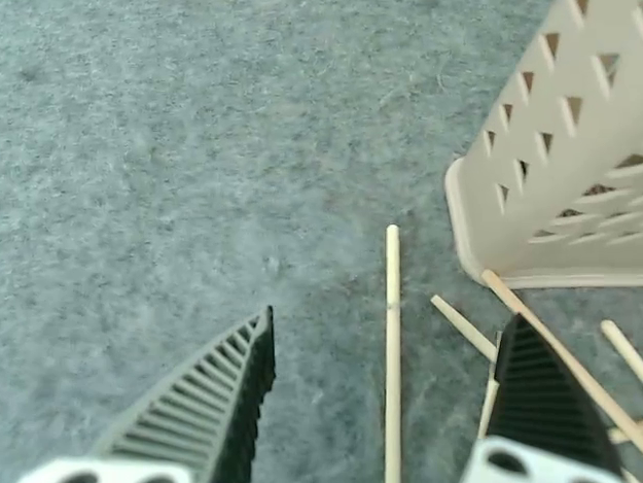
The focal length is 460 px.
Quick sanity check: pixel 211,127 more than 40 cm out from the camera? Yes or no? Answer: no
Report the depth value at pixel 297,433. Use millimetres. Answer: 175 mm
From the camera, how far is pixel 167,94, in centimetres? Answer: 24.1 cm
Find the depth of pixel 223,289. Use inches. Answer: 7.7 in
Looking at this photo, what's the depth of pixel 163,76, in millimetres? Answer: 247 mm
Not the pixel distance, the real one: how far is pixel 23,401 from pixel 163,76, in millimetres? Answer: 166 mm
